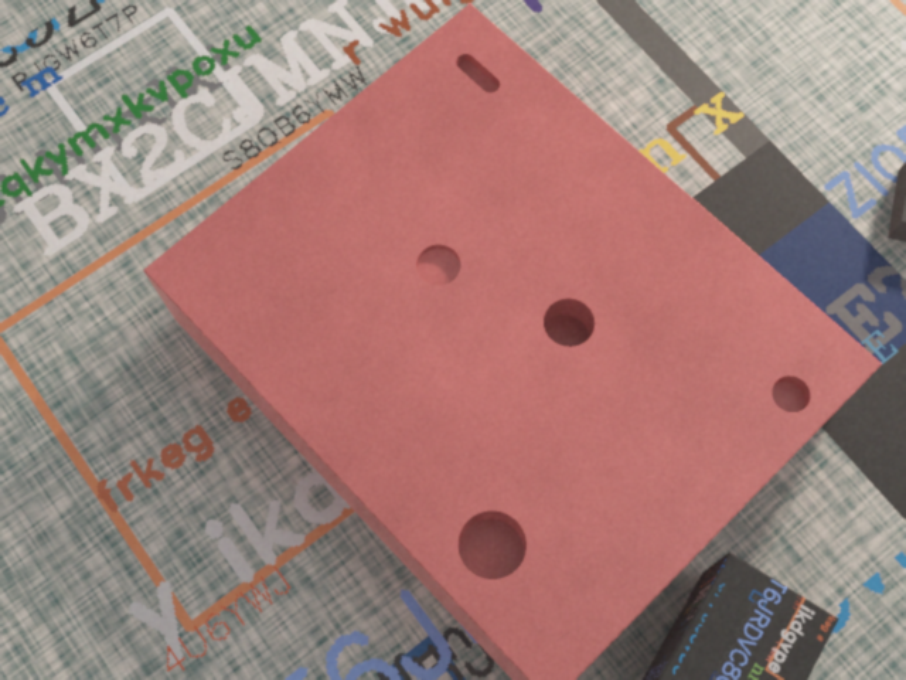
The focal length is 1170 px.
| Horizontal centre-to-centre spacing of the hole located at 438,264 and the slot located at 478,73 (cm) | 8 |
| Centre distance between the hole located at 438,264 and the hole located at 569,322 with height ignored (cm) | 5 |
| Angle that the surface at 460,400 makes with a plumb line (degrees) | 90 |
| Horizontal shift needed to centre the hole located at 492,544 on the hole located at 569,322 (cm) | 8 |
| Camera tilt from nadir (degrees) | 20 |
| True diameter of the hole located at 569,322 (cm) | 2 |
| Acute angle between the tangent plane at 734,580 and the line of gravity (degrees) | 90 |
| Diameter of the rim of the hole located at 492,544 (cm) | 2 |
